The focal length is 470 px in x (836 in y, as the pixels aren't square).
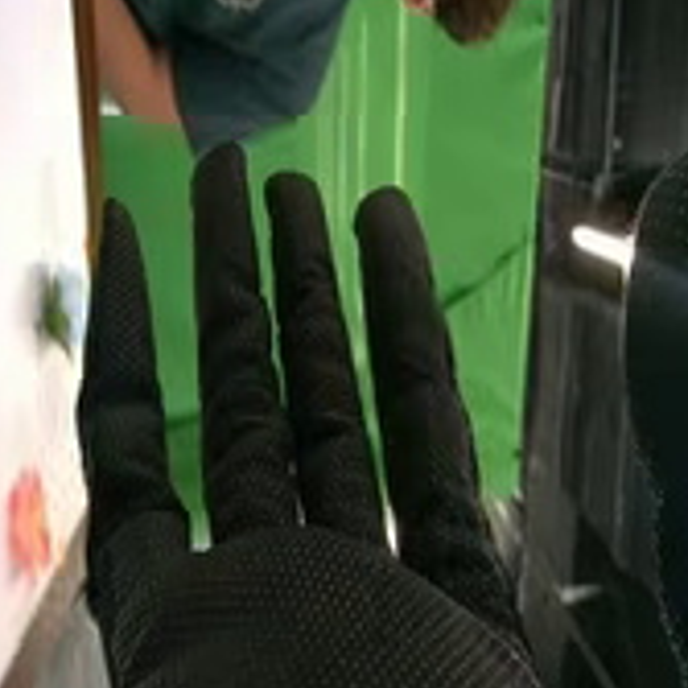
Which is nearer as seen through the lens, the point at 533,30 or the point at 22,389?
the point at 22,389

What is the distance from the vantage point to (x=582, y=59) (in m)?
2.571

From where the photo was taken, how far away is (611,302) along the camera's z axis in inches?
97.47

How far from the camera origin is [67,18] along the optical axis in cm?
39.8

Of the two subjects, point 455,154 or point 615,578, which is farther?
point 615,578

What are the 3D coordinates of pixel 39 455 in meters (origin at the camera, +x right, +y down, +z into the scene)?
(-0.241, 0.050, 0.347)

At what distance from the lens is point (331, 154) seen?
143.1 cm

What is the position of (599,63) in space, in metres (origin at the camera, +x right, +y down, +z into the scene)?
(1.305, -0.813, 2.475)

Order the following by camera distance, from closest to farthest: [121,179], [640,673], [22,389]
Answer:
[22,389]
[121,179]
[640,673]

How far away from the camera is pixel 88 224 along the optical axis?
1.465ft

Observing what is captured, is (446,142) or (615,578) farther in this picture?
(615,578)

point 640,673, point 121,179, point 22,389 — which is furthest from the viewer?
point 640,673

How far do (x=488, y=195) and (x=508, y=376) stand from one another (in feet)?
1.219

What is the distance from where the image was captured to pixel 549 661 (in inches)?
125.11

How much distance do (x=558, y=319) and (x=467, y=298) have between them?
1527 millimetres

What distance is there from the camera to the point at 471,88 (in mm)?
1461

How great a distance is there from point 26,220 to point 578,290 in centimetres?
280.6

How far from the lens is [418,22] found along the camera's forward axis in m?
1.424

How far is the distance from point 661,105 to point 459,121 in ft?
4.189

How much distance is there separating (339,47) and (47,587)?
123.2cm

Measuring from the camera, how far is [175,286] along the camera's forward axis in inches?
52.93

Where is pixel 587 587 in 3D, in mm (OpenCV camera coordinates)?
(1377, 777, 2814)

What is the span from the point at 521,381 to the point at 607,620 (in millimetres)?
1489
